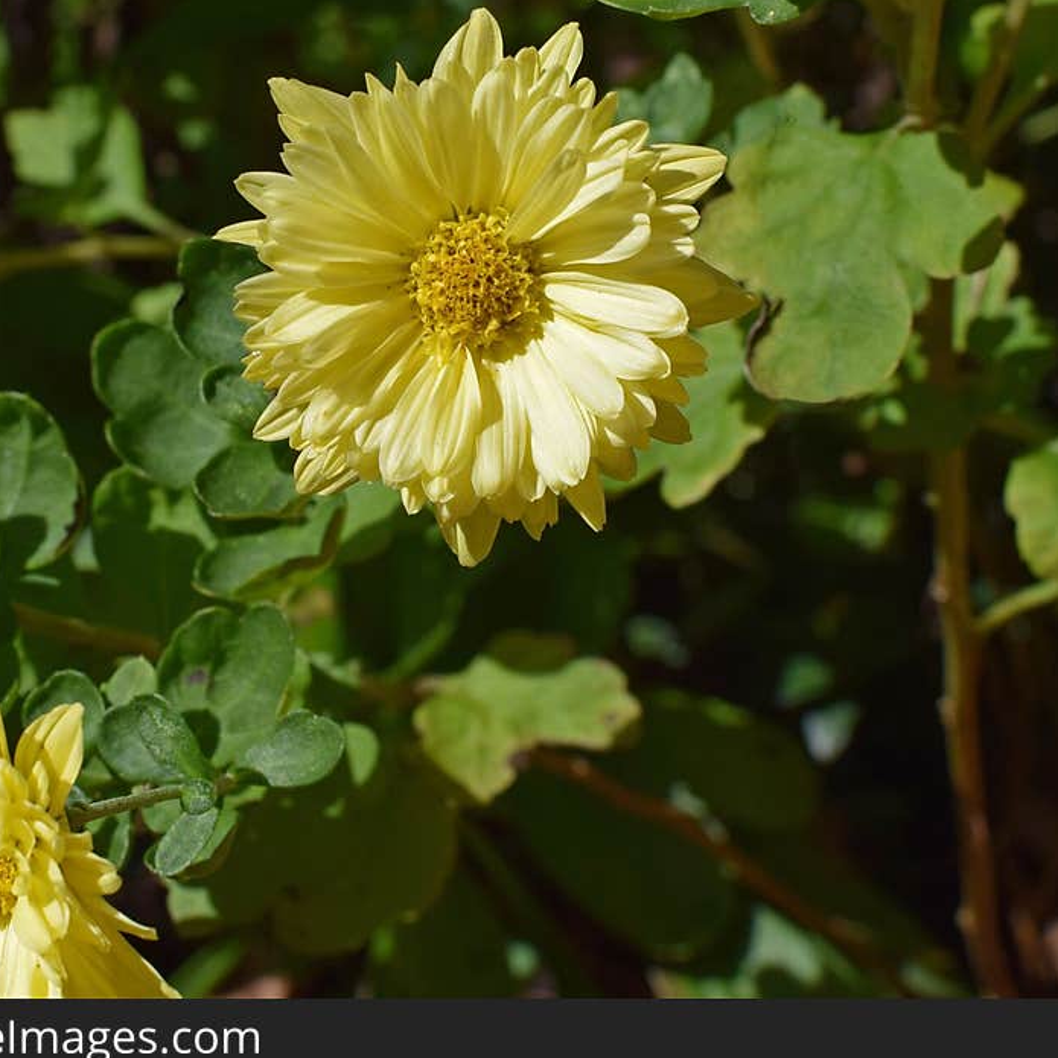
[request] What's the range from the camera to the plant stem at pixel <952, 510>?
(A) 48.4 centimetres (B) 30.6 centimetres
[reply] (B) 30.6 centimetres
[request] Is the thin branch at pixel <726, 857> at less than 90 centimetres from the camera?
(A) No (B) Yes
[reply] (B) Yes
[request] What's the range from the camera to the yellow disc florets at pixel <471, 282>?
(A) 5.3 centimetres (B) 24.4 centimetres (C) 52.3 centimetres (D) 11.4 centimetres
[reply] (B) 24.4 centimetres
[request] Tell me how far into the scene the green leaf at pixel <847, 248> sits, measured from the camera.
(A) 26.9 centimetres (B) 50.7 centimetres
[reply] (A) 26.9 centimetres
[request] Looking at this photo, what's the depth of the point at <410, 564>?
(A) 18.8 centimetres (B) 60.7 centimetres (C) 33.8 centimetres
[reply] (C) 33.8 centimetres
[request] Straight-line distance, the green leaf at pixel <847, 248> to the plant stem at pixel <952, 510>?
(A) 2.4 centimetres (B) 5.0 centimetres
[reply] (B) 5.0 centimetres
[request] Would you say the point at <804, 320> sits under 12 centimetres away from the camera?
(A) Yes (B) No
[reply] (B) No
[request] 50 centimetres: is the point at <824, 177> farther than that from the camera?
(A) Yes (B) No
[reply] (B) No
